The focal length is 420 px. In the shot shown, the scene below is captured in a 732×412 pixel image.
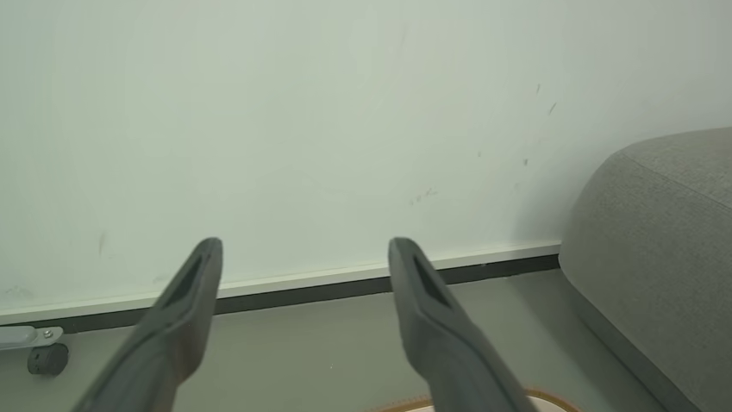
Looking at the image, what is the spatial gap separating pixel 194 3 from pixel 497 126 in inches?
20.15

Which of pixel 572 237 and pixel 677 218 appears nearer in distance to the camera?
pixel 677 218

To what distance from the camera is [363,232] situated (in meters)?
0.773

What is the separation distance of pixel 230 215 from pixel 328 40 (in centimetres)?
31.8

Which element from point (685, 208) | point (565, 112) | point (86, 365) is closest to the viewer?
point (685, 208)

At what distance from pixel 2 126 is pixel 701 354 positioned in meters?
0.971

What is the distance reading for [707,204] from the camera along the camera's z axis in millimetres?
538

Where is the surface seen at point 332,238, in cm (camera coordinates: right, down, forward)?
(-6.2, 5.9, 76.1)

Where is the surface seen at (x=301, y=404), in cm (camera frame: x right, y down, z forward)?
(-9.7, 30.5, 61.0)

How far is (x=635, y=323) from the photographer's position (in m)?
0.606

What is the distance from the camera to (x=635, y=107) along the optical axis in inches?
31.39

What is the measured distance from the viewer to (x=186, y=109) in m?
0.605

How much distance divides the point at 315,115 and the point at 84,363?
1.914 ft

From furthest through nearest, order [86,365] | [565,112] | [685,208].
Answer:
[565,112] > [86,365] > [685,208]

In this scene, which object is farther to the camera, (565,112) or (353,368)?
(565,112)

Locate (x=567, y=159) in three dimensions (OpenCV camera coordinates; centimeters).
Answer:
(35.9, -8.3, 81.1)

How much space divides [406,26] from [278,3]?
190 millimetres

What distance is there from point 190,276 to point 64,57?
24.45 inches

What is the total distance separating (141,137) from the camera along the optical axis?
0.602 meters

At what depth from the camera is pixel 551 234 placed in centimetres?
88.0

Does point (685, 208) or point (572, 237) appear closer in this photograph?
point (685, 208)

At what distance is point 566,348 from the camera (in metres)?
0.736

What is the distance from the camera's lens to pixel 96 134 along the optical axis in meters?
0.582
